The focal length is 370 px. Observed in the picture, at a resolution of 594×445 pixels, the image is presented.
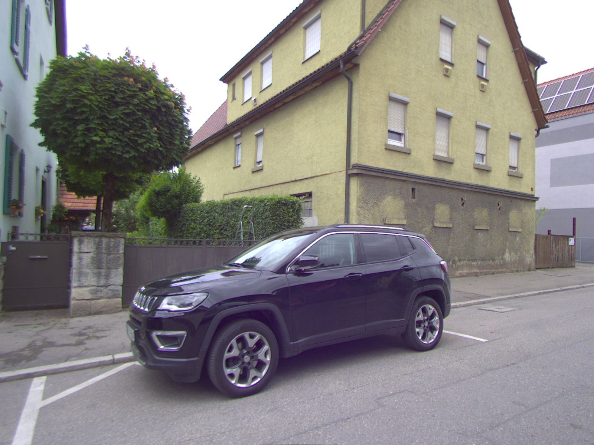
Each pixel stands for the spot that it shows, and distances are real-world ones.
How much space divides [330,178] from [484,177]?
6.38 meters

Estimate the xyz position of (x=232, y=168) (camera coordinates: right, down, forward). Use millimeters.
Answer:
(-2944, -2370, 16731)

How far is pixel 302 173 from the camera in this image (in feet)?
38.2

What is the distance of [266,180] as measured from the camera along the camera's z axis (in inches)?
546

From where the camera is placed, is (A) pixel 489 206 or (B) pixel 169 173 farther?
(B) pixel 169 173

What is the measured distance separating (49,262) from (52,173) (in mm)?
7526

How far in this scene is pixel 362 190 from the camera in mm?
9875

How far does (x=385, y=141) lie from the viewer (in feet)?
34.1

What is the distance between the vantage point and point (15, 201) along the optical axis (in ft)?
24.7

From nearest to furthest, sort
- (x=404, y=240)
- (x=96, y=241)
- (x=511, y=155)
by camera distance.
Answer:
(x=404, y=240) → (x=96, y=241) → (x=511, y=155)

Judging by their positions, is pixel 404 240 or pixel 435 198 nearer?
pixel 404 240

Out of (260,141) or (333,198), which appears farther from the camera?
(260,141)

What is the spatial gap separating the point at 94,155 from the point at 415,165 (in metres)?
8.50

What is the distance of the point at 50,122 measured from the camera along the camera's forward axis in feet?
22.7

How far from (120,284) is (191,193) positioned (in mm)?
8357

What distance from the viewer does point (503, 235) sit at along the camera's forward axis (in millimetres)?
13744

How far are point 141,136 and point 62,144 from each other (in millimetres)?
1429

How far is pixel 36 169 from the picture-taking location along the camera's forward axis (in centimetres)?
1107

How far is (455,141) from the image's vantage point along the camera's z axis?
1221cm

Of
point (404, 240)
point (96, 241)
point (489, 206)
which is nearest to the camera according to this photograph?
point (404, 240)

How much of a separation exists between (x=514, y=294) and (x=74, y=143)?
1054 centimetres

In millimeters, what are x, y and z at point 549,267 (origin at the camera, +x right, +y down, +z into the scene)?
(10219, 1772, 14679)

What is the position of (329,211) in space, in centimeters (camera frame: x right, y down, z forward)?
(94, -29, 1057)
